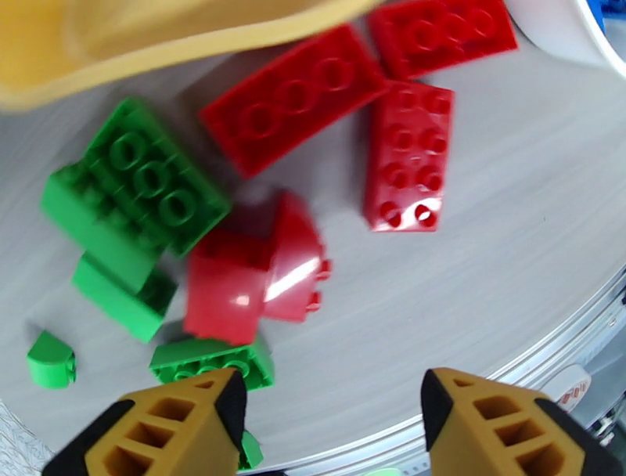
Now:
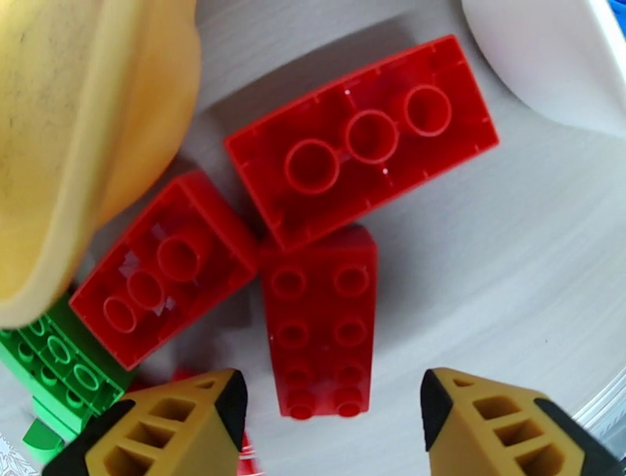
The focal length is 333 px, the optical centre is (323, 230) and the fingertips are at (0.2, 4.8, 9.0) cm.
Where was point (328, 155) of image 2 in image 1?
[433, 31]
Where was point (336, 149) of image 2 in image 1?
[437, 28]
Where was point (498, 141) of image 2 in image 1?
[517, 47]
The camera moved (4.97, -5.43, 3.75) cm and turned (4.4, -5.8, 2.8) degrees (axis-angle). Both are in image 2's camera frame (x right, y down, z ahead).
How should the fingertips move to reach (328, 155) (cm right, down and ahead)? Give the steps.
Match in image 1: (433, 31)
Lens distortion: too large to triangulate
Depth by eye ≈ 7.6 cm
Right of the camera = (x - centre x) × depth / focal length = (328 - 323) × 7.6 / 333 = 0.1 cm
Down from the camera = (y - centre y) × depth / focal length = (155 - 230) × 7.6 / 333 = -1.7 cm
Offset = (right, down, depth) - fingertips = (0.1, -1.7, 7.6) - (0.2, 4.8, 9.0) = (-0.1, -6.5, -1.4) cm
Between the fingers? no
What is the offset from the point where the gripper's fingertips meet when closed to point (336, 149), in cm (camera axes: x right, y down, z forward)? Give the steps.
Match in image 1: (437, 28)
Lens distortion: too large to triangulate
Depth by eye ≈ 7.8 cm
Right of the camera = (x - centre x) × depth / focal length = (336 - 323) × 7.8 / 333 = 0.3 cm
Down from the camera = (y - centre y) × depth / focal length = (149 - 230) × 7.8 / 333 = -1.9 cm
Offset = (right, down, depth) - fingertips = (0.3, -1.9, 7.8) - (0.2, 4.8, 9.0) = (0.1, -6.7, -1.2) cm
Between the fingers? no
